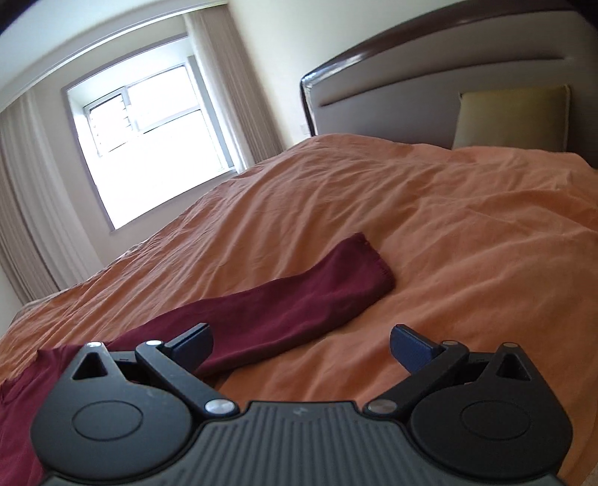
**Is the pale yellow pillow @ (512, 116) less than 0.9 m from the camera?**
yes

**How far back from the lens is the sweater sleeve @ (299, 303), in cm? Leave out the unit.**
24.6

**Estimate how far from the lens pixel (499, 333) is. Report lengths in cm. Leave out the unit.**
12.1

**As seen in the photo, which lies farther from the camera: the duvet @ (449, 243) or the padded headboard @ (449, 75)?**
padded headboard

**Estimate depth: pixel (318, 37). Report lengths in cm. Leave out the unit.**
125.6

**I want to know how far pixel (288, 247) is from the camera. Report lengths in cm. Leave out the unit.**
32.6

